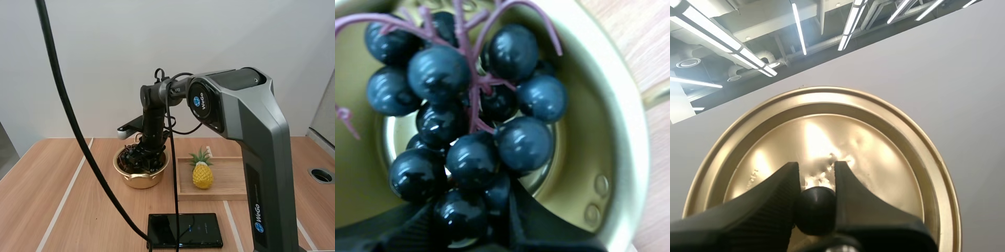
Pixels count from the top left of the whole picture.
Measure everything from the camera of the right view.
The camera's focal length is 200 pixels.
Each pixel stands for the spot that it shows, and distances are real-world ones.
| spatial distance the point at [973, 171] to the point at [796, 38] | 415 cm |
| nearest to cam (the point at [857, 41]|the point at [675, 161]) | The point at [675, 161] |
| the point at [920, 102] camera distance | 49 cm |
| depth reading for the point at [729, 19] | 267 cm |
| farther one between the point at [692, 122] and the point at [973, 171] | The point at [973, 171] |
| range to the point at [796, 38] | 403 cm |
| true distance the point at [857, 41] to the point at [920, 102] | 468 cm |
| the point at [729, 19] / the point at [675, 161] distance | 290 cm |
